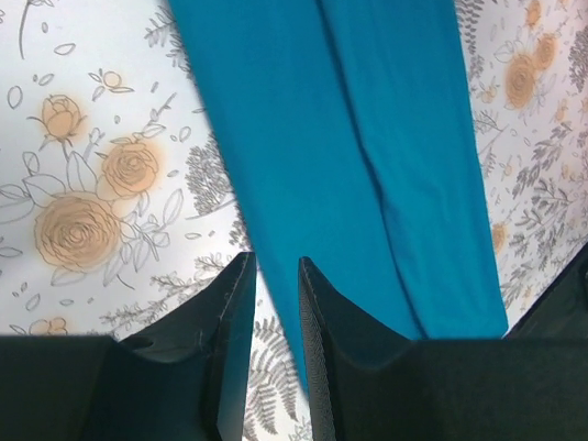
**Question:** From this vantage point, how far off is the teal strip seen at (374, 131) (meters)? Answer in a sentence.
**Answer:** The z-distance from the camera to the teal strip seen at (374, 131) is 0.291 m.

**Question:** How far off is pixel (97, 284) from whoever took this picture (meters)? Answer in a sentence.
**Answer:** Relative to the camera, pixel (97, 284) sits at a depth of 0.219 m.

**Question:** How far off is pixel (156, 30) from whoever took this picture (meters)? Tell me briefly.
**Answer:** The camera is separated from pixel (156, 30) by 0.207 m.

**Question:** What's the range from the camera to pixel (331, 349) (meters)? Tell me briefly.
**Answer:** By my estimate, pixel (331, 349) is 0.073 m from the camera.

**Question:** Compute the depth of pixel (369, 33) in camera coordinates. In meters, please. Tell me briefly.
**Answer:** Pixel (369, 33) is at a depth of 0.270 m.

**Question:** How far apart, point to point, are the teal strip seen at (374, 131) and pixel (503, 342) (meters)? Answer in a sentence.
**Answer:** The distance from the teal strip seen at (374, 131) to pixel (503, 342) is 0.269 m.

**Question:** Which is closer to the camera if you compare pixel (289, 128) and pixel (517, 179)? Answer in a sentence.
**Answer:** Of pixel (289, 128) and pixel (517, 179), the shallower in depth is pixel (289, 128).

